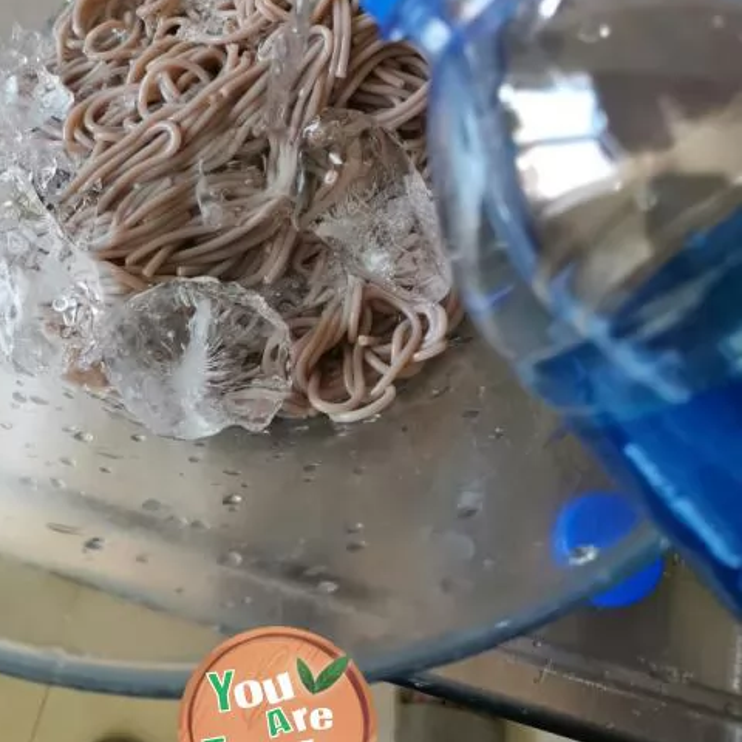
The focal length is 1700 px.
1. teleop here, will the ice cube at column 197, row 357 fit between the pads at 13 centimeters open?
Yes.
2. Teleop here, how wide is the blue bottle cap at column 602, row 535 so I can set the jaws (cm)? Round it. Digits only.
4
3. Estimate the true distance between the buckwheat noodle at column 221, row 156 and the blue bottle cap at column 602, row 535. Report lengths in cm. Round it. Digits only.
20
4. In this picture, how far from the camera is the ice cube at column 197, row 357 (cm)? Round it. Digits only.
56
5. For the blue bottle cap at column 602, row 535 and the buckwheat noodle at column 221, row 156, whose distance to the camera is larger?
buckwheat noodle
